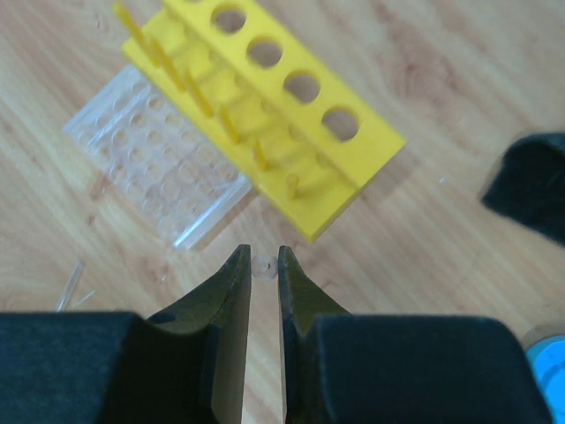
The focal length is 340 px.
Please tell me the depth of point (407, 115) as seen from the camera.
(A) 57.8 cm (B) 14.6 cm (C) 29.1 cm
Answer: C
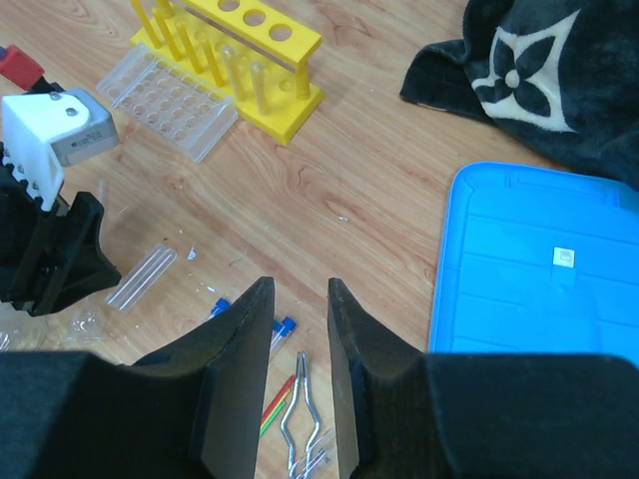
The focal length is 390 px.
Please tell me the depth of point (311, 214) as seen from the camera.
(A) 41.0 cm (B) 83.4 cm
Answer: A
